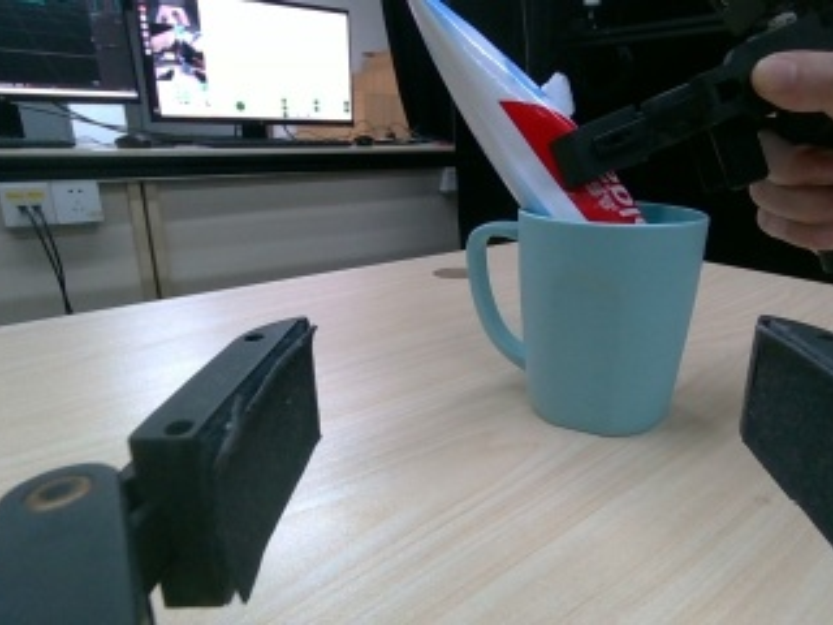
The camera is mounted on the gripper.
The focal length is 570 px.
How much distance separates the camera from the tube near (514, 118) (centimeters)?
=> 25.2
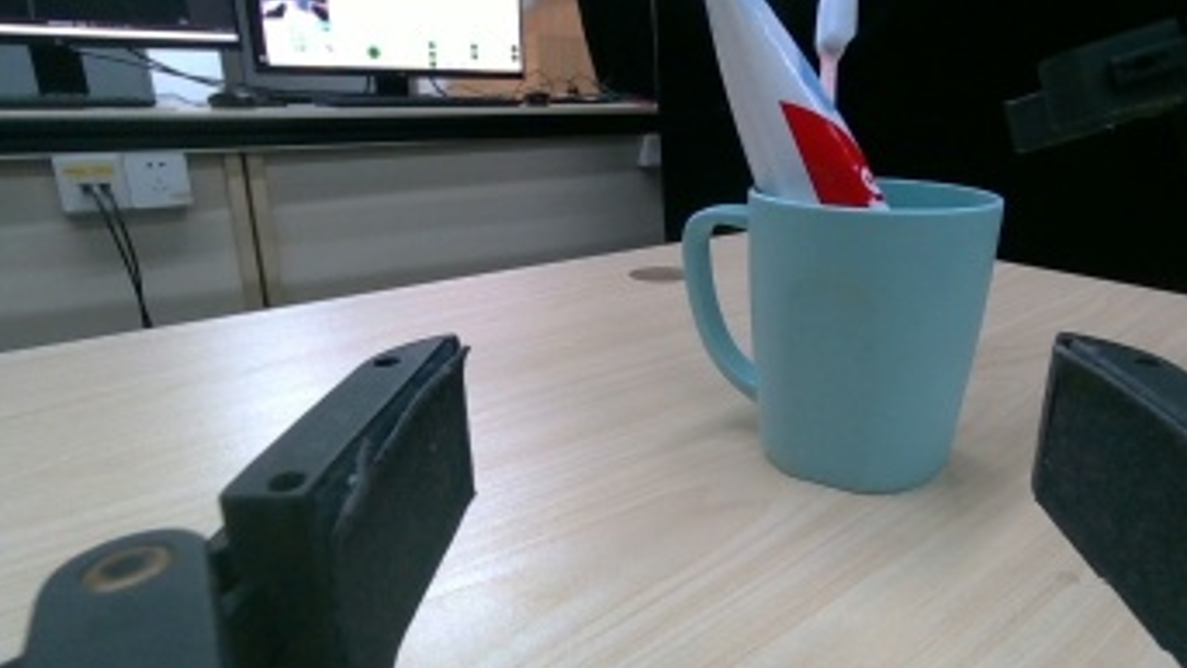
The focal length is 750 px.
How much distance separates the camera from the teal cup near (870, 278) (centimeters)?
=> 24.3
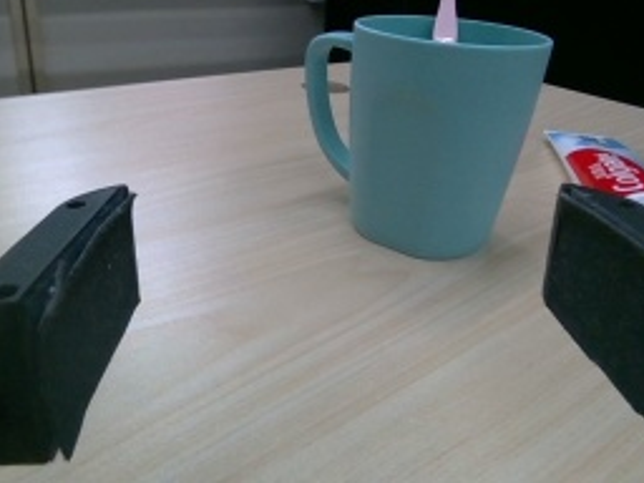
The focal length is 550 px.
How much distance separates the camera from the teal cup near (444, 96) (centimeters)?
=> 21.8
